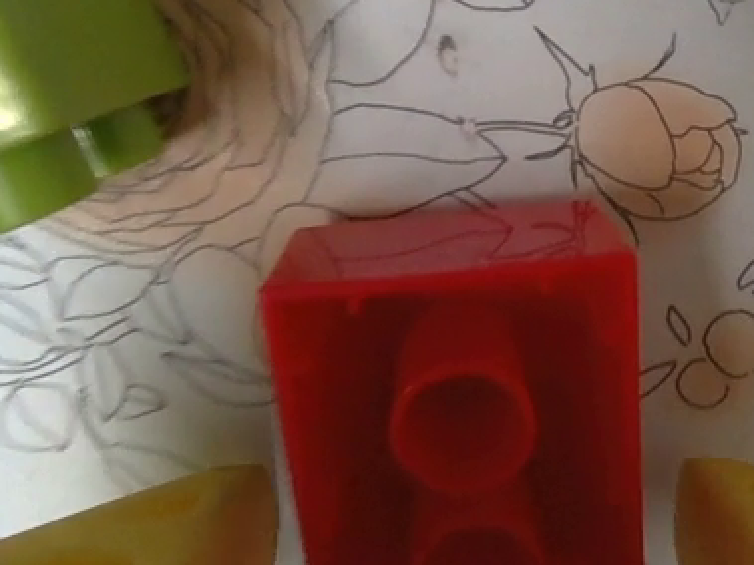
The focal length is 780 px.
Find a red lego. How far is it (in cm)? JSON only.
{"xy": [454, 347], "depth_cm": 7.0}
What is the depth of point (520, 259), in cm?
6.7
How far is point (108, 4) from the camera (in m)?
0.069
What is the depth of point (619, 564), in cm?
7.6
